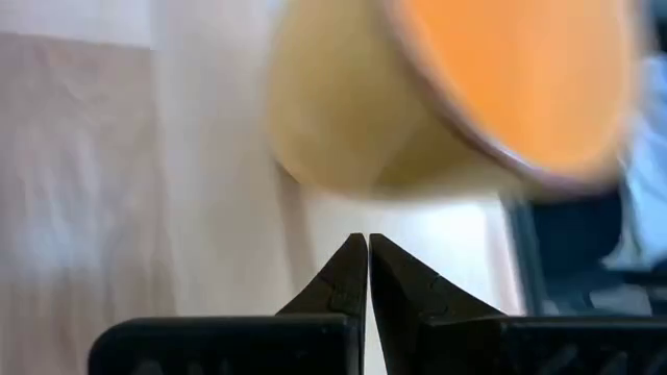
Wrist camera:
range to the surface at (213,173):
14.6 centimetres.
depth to the surface at (184,134):
14.2 centimetres.
camera range to the surface at (449,330):
4.9 centimetres.
the surface at (89,261) distance from lens:
11.8 centimetres.
camera depth of the surface at (223,44):
15.6 centimetres.
depth of the surface at (153,66):
13.9 centimetres.
